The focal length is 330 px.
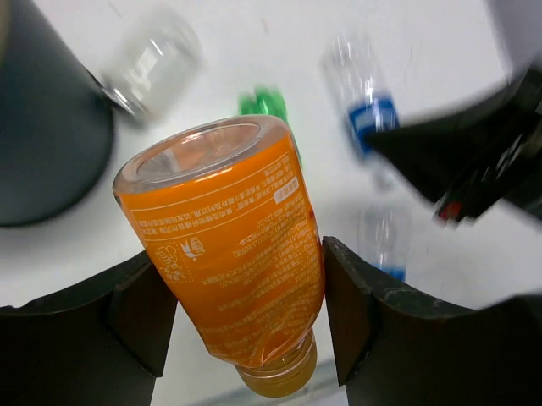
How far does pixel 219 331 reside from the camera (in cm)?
11.0

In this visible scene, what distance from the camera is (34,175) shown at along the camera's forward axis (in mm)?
292

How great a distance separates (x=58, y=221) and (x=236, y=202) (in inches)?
15.85

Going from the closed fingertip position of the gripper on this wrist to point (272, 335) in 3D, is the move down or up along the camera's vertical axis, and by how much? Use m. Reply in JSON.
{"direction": "down", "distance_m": 0.028}

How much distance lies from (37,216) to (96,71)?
7.89 inches

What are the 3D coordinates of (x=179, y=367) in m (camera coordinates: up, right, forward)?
(-0.203, -0.107, 0.415)

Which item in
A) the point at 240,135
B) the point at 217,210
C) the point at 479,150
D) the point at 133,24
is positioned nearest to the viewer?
the point at 217,210

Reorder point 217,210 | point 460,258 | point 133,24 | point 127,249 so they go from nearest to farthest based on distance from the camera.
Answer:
1. point 217,210
2. point 127,249
3. point 133,24
4. point 460,258

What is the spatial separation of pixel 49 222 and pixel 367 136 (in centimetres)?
38.2

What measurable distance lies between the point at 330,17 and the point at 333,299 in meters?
0.499

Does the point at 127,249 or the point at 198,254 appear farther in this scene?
the point at 127,249

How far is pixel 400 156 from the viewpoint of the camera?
0.846 feet

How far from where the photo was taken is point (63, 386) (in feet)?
0.216

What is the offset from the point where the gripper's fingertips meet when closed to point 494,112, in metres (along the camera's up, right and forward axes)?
(0.071, 0.138, 0.041)

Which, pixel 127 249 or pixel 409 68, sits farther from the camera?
pixel 409 68

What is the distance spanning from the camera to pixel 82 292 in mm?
83

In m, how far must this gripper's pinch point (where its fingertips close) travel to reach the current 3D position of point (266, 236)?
0.051

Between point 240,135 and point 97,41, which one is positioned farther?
point 97,41

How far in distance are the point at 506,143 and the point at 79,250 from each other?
0.439 meters

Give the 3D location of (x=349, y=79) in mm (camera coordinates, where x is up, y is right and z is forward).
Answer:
(190, 127, 494)

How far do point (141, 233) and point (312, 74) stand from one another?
1.474 ft

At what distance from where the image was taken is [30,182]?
0.968 ft

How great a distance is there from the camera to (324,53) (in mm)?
492

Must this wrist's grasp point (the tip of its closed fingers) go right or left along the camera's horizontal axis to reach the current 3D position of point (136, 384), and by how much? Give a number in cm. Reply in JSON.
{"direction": "left", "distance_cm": 3.2}

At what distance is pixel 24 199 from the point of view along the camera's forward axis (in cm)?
31.5

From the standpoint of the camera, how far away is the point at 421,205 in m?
0.495

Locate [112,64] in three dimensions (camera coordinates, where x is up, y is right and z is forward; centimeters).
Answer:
(18.7, -20.1, 43.5)
